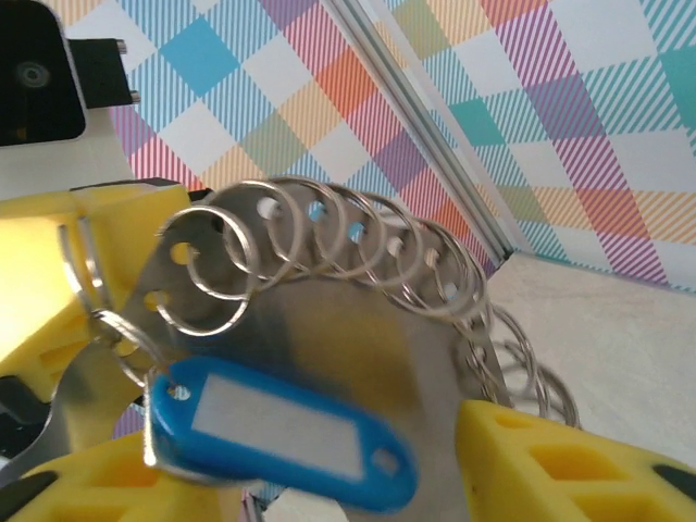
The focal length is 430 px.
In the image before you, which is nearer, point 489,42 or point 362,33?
point 489,42

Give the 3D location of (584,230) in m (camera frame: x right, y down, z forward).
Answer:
(0.391, -0.053, 0.688)

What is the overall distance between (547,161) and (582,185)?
0.061 meters

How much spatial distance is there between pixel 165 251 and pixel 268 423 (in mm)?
35

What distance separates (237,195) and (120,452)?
4.8cm

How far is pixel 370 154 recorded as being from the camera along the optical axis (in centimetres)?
79.4

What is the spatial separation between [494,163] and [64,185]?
0.719 metres

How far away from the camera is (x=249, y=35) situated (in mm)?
682

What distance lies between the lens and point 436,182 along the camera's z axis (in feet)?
2.810

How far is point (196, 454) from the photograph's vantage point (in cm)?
6.0

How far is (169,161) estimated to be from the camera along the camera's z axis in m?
0.675

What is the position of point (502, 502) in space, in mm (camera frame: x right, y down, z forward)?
(25, 38, 67)

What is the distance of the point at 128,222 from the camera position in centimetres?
8.0

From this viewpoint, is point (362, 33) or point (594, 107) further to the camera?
point (362, 33)

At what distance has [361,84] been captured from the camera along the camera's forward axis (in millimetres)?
762

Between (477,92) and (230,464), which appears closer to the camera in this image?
(230,464)

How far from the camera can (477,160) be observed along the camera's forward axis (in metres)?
0.779
